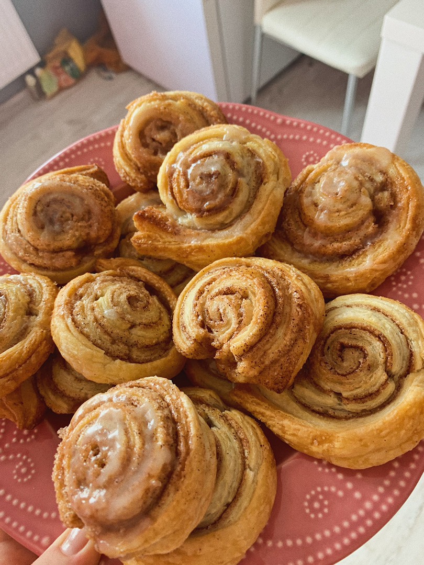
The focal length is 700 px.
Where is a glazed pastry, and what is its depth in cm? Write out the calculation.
Location: (135, 468)
Opposite edges: (112, 556), (159, 379)
Apparent size = √((159 - 112)² + (556 - 379)²) = 183 px
Physical size ≈ 7.0 cm
Distance = focal length × physical size / apparent size = 700 × 7.0 / 183 = 26.8 cm
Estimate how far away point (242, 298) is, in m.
0.31
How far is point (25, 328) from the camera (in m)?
0.33
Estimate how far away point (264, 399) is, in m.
0.31
